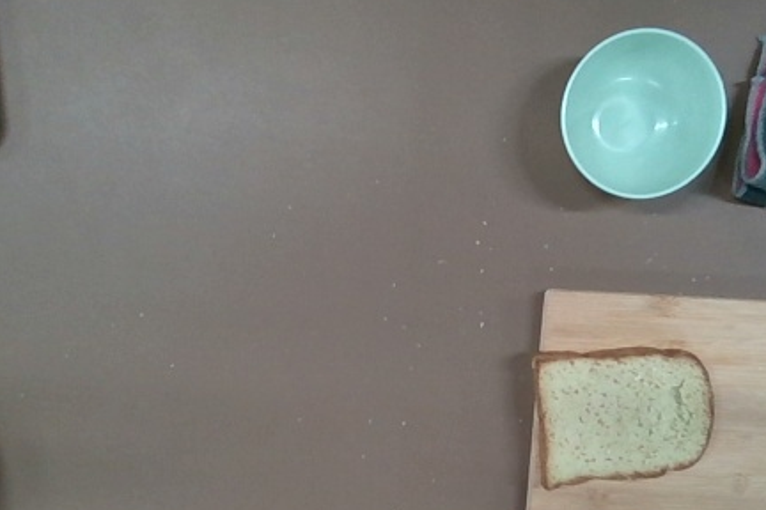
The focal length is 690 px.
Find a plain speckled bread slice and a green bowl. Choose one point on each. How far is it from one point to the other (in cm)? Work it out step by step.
Plain speckled bread slice: pixel (625, 413), depth ≈ 55.4 cm
Green bowl: pixel (644, 94), depth ≈ 52.6 cm
Gap in the image plane ≈ 24.9 cm
Depth gap = 55.4 − 52.6 = 2.8 cm
Straight-line distance = √(gap in the image plane² + depth gap²) = √(24.9² + 2.8²) = 25.1 cm
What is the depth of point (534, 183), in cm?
55.7
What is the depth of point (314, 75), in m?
0.546
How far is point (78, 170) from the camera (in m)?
0.563
